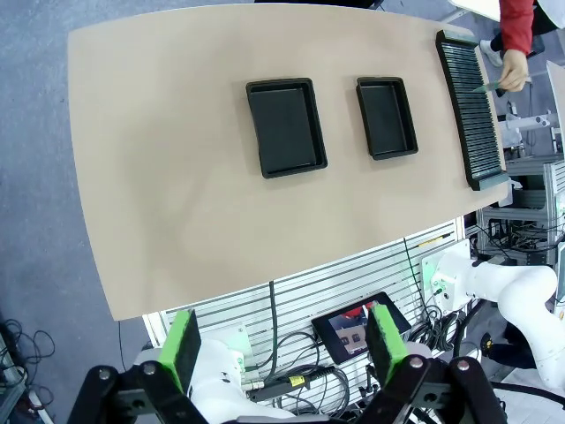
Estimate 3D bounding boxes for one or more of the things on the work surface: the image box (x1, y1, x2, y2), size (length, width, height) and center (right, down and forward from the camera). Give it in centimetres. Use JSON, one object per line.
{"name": "black plastic tray", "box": [246, 79, 328, 178], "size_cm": [19.1, 13.4, 2.4], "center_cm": [0.9, -17.1, 62.1]}

